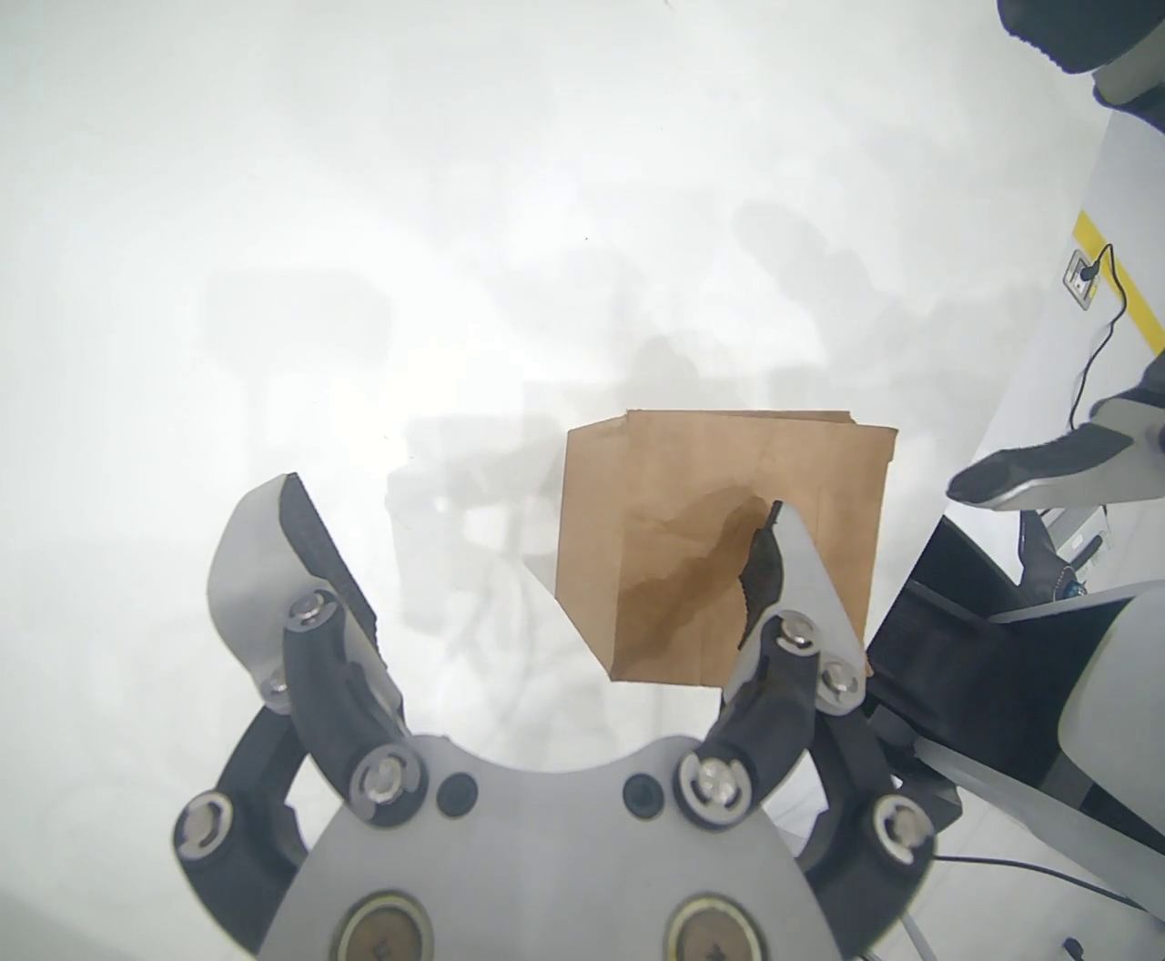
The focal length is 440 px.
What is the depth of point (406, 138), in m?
0.180
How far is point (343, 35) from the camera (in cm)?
17.1
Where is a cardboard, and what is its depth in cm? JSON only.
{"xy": [665, 495], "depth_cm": 12.2}
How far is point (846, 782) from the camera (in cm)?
6.8
